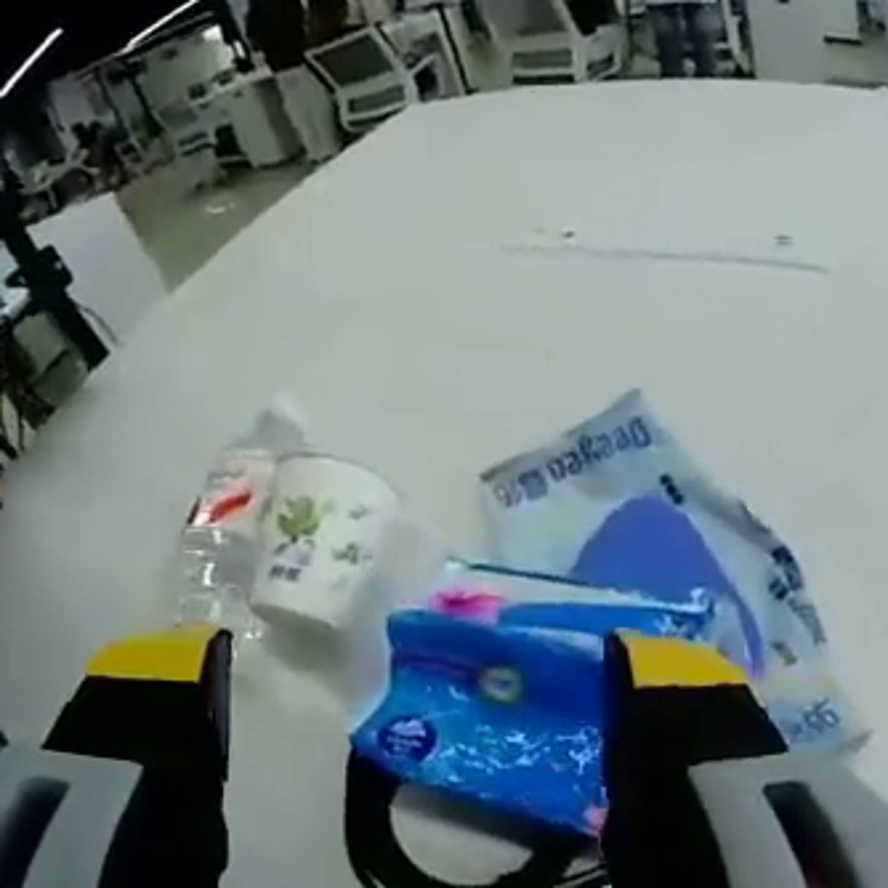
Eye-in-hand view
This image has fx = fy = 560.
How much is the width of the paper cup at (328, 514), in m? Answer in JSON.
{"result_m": 0.061}

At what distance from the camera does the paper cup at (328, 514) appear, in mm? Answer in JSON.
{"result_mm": 260}

